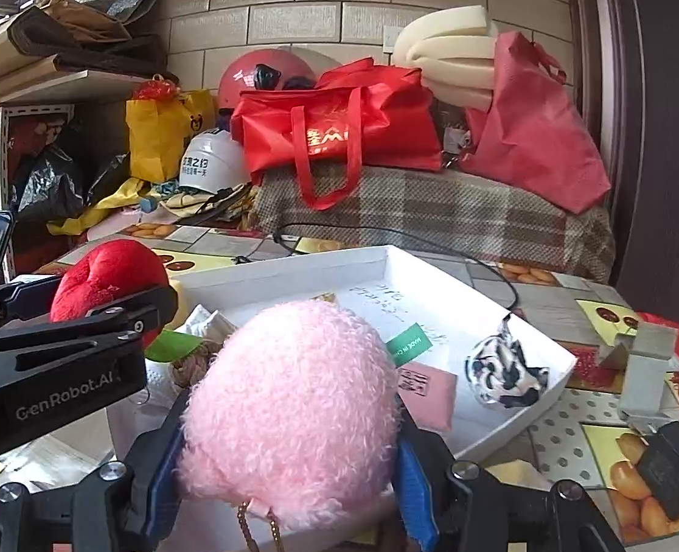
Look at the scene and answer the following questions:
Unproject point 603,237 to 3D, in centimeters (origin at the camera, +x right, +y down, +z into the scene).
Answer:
(50.6, -8.1, 58.1)

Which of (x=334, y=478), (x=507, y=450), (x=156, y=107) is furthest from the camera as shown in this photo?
(x=156, y=107)

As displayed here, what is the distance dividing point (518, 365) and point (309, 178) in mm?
540

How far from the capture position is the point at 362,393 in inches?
3.55

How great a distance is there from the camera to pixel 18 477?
0.426 ft

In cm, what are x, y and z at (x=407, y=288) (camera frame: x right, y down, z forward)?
(7.3, 1.3, 39.8)

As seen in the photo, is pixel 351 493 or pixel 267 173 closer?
pixel 351 493

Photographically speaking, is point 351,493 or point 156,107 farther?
point 156,107

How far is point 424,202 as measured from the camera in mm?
670

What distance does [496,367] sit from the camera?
0.198 meters

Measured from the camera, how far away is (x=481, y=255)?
0.676 meters

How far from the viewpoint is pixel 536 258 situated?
624 mm

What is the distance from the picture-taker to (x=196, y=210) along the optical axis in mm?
777

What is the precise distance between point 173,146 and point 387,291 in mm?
698

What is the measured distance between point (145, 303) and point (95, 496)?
100mm

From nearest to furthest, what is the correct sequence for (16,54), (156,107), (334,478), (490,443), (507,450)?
(334,478), (490,443), (507,450), (16,54), (156,107)

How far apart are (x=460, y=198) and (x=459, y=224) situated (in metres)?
0.047

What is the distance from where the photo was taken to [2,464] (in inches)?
5.22

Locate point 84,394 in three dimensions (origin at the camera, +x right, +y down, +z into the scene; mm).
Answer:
(-72, 34, 85)

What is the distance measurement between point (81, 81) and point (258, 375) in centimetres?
89.8

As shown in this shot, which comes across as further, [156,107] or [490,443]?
[156,107]

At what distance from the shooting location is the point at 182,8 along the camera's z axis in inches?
35.09

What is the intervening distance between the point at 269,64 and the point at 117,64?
395 millimetres
